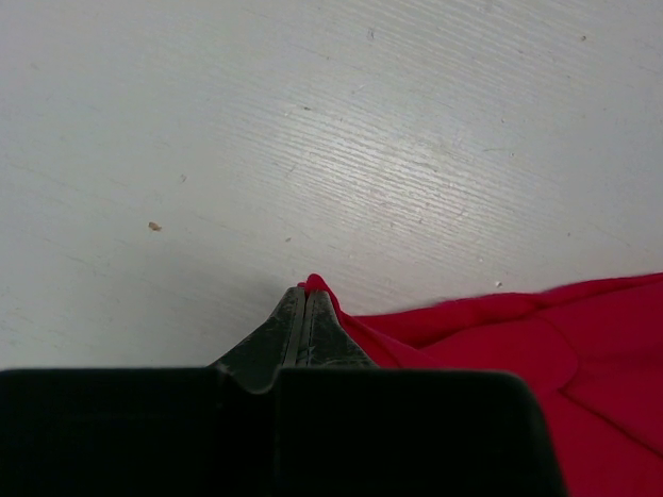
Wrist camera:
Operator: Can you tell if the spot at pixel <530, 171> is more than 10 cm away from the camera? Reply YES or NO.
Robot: YES
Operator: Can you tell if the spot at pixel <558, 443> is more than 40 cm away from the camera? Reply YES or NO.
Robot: NO
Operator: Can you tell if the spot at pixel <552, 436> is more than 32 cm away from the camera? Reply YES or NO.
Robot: NO
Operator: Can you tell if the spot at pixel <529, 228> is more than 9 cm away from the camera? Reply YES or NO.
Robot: YES
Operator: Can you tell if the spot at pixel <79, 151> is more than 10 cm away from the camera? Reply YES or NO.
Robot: YES
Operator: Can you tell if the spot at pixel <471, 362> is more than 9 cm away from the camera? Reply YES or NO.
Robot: YES
